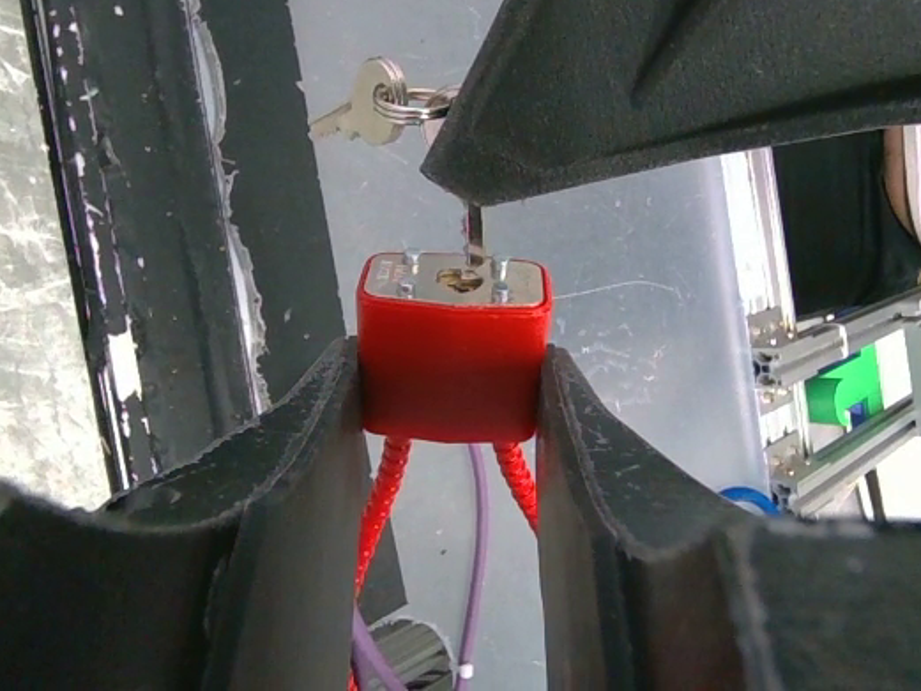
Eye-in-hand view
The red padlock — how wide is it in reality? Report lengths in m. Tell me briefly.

Around 0.032 m across.

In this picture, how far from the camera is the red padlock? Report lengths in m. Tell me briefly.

Approximately 0.128 m.

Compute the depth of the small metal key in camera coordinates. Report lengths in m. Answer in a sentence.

I'd estimate 0.129 m.

